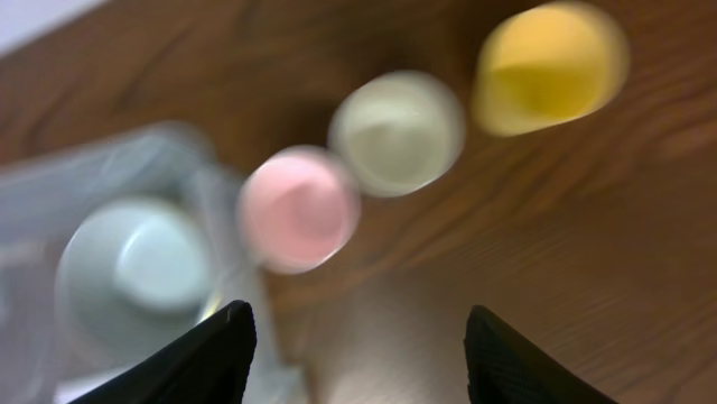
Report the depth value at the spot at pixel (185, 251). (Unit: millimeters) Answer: 318 mm.
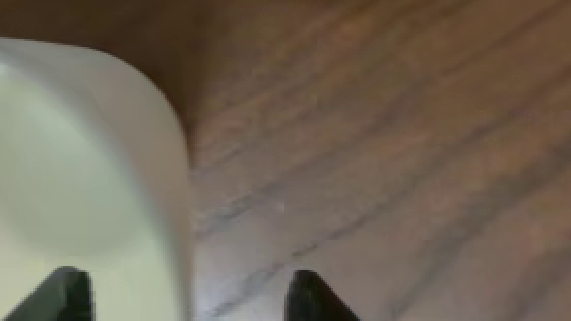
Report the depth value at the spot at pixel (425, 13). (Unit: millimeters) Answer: 153 mm.
